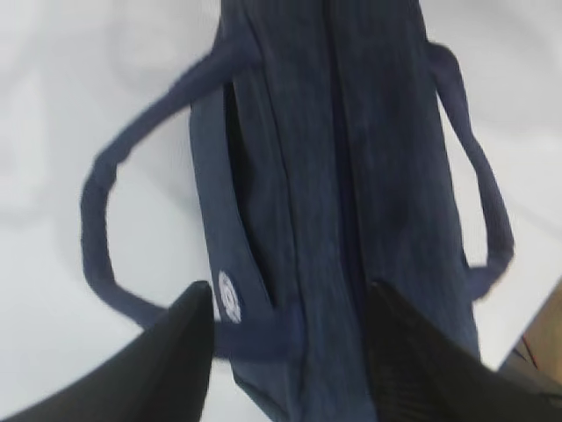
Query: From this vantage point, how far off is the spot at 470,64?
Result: About 424 mm.
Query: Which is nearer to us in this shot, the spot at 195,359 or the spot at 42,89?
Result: The spot at 195,359.
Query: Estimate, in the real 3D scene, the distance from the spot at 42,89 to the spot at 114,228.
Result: About 132 mm.
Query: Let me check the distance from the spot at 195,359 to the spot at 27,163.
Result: About 325 mm.
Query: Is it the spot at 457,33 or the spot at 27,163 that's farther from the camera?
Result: The spot at 457,33.
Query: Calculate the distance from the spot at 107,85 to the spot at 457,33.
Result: About 332 mm.
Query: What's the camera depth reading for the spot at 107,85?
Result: About 370 mm.
